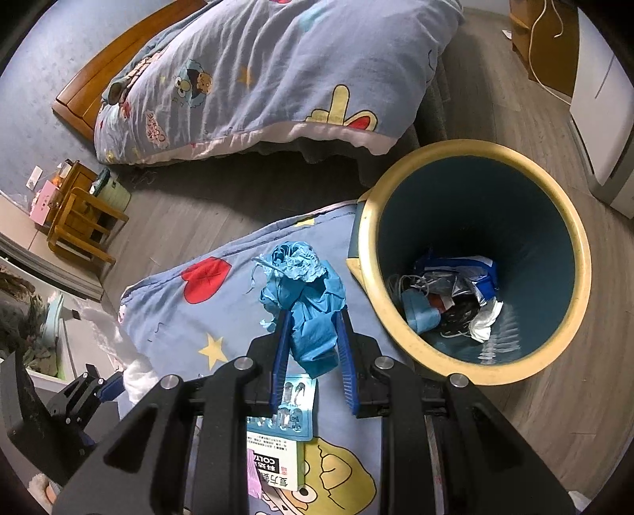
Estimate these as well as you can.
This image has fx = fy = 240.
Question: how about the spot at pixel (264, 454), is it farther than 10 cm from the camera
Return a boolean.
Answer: True

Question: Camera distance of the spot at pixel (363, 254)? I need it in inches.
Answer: About 8.6 in.

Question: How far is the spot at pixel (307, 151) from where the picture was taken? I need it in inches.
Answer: About 16.7 in.

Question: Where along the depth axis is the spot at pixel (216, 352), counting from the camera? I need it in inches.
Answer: About 10.9 in.

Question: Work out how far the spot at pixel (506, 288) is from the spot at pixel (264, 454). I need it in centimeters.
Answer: About 42.7 cm.

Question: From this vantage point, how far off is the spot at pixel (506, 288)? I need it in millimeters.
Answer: About 318 mm.

